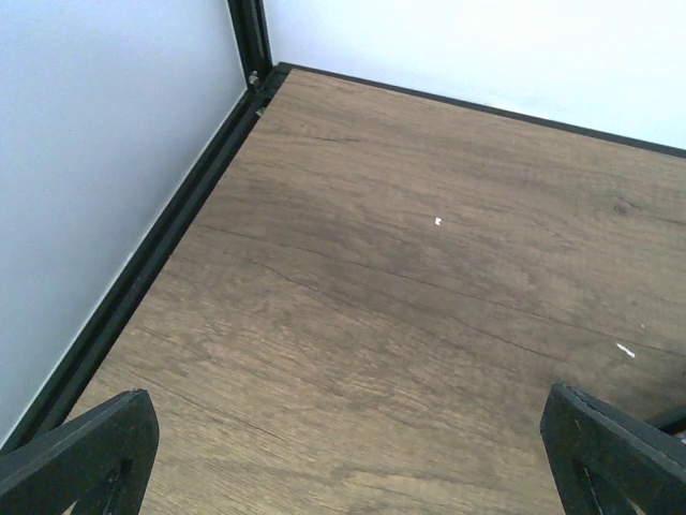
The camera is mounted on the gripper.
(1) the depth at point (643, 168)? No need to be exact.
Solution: 42 cm
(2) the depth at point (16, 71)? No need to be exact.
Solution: 27 cm
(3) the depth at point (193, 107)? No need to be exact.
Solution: 46 cm
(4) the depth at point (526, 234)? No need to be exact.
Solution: 38 cm
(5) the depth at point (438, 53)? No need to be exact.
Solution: 46 cm
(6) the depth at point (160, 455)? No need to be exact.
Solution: 29 cm
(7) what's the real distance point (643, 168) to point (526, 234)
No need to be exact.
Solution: 16 cm
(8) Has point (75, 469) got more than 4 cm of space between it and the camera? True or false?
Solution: true
